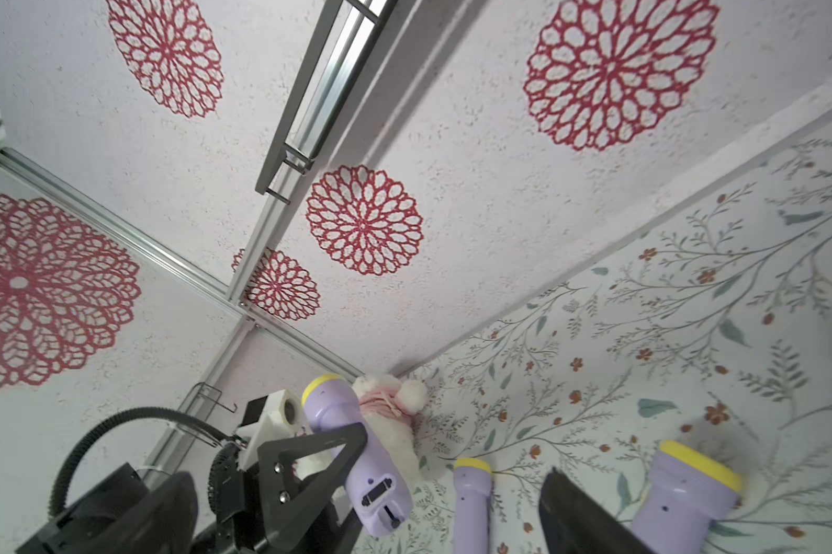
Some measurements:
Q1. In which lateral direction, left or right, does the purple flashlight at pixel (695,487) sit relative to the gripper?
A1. Right!

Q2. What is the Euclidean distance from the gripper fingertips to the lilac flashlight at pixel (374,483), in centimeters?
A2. It's 13.1 cm.

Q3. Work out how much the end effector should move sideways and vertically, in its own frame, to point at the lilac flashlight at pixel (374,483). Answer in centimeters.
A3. To center the lilac flashlight at pixel (374,483) on the tool axis, the gripper moves 0.2 cm to the right and 10.3 cm down.

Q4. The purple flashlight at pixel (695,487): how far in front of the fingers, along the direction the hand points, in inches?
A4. Something like 3.9 in.

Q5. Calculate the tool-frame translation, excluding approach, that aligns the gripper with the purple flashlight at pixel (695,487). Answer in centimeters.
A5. Go 22.2 cm to the right and 12.9 cm down.

